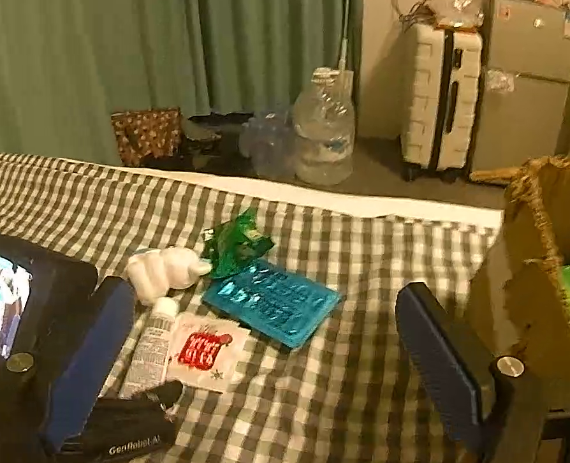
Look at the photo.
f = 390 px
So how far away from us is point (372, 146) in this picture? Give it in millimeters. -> approximately 1872 millimeters
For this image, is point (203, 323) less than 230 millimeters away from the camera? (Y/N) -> N
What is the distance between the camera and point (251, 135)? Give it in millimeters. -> approximately 1604 millimeters
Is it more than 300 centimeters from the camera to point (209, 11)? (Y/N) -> N
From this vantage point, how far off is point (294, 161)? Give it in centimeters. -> approximately 158.8 centimeters
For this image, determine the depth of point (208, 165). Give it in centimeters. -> approximately 162.9 centimeters
